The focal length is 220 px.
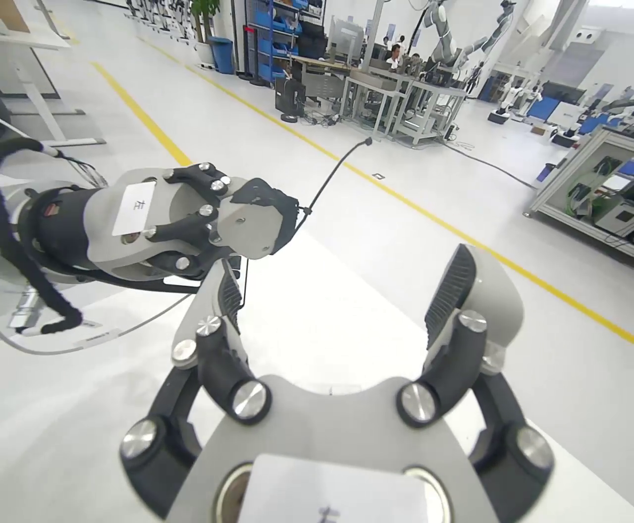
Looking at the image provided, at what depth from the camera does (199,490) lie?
0.044 metres

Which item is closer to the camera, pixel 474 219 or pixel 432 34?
pixel 474 219

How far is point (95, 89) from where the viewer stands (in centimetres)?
253.7

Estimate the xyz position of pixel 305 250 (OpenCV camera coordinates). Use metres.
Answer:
(-0.074, 0.014, 0.534)

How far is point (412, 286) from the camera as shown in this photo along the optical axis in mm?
1483

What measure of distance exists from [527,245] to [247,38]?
18.063ft

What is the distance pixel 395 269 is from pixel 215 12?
5662mm

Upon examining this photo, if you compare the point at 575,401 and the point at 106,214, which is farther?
the point at 575,401

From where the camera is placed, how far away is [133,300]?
359mm

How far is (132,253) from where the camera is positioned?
12.8cm

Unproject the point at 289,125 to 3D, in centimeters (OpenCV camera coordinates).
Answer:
(-67.7, -173.5, 319.3)

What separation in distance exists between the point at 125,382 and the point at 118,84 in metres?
4.167

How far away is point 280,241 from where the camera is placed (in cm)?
16.4

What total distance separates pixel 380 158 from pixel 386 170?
345 mm

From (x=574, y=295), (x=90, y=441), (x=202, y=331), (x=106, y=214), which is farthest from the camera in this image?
(x=574, y=295)

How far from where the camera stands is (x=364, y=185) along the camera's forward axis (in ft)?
7.683

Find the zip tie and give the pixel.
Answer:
[336,170]

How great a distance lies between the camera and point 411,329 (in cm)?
43.9
